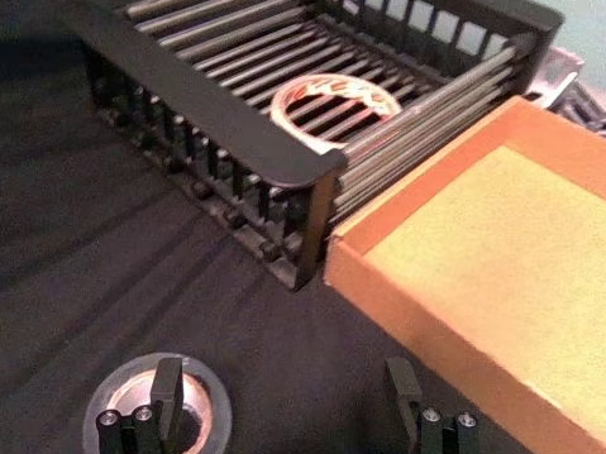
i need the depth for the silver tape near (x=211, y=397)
0.205 meters
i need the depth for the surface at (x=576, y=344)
0.272 meters
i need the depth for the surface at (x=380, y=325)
0.265 meters
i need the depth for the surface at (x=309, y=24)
0.463 meters
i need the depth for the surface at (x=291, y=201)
0.234 meters
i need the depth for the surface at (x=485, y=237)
0.317 meters
